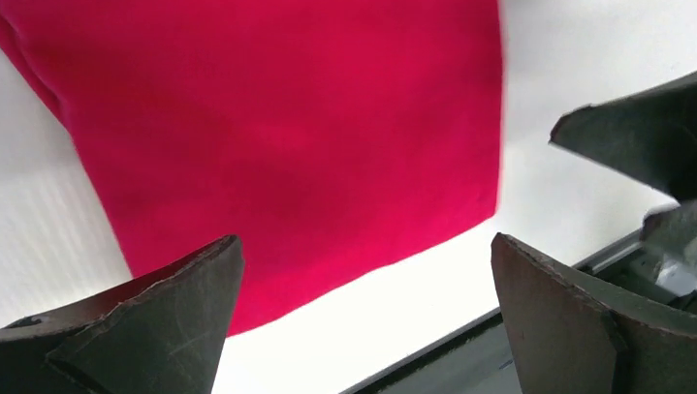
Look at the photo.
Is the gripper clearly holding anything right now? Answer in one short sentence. No, its jaws are open and nothing is clearly held between them.
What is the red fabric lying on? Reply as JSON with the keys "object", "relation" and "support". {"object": "red fabric", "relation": "on", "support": "white surface"}
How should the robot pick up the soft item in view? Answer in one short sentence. Pinch an edge of the fabric gently and lift it slowly so it doesn't bunch up or snag.
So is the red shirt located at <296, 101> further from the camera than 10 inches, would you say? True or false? False.
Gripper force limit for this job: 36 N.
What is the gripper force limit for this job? 36 N
